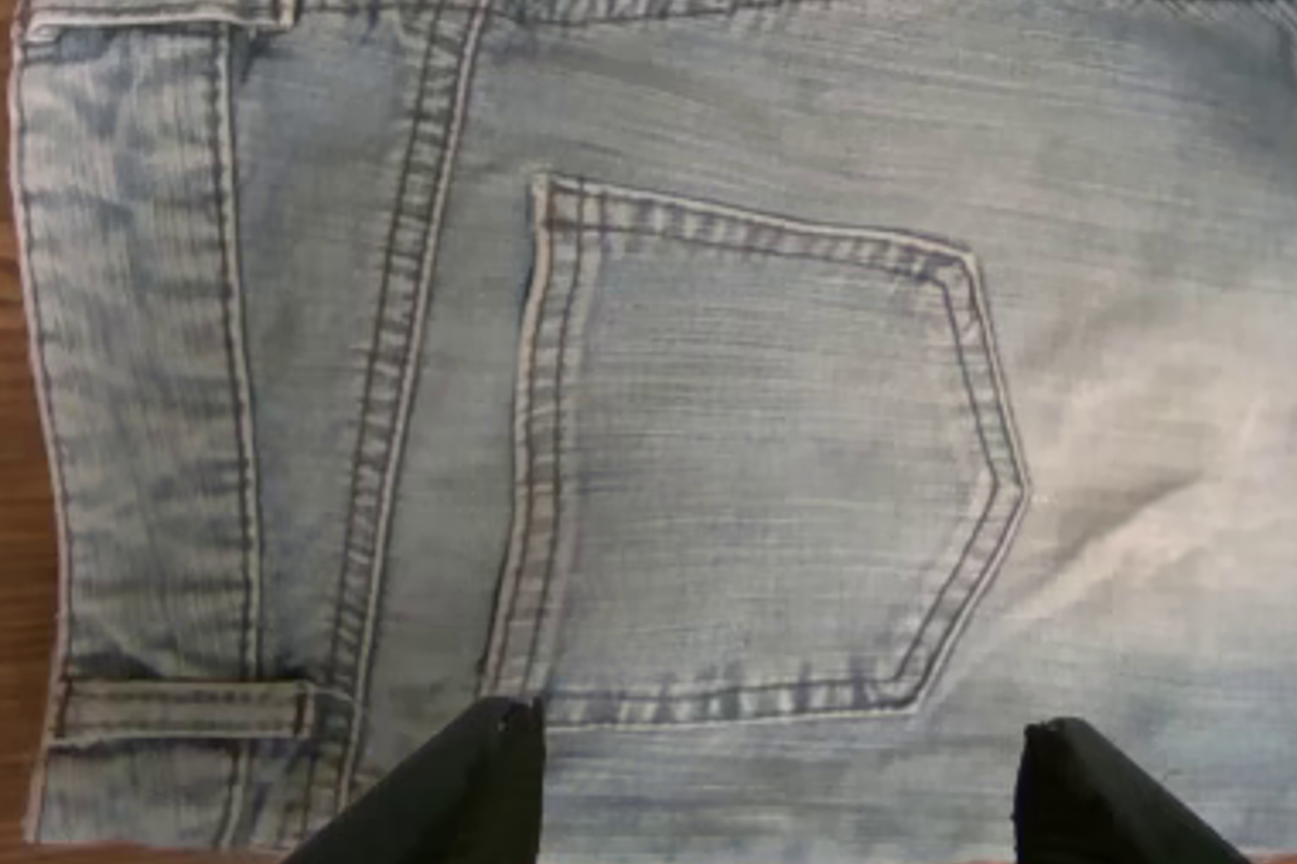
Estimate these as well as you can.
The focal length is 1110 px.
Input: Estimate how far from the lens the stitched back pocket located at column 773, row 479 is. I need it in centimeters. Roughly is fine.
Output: Around 28 cm.
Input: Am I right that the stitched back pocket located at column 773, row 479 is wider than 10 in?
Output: no
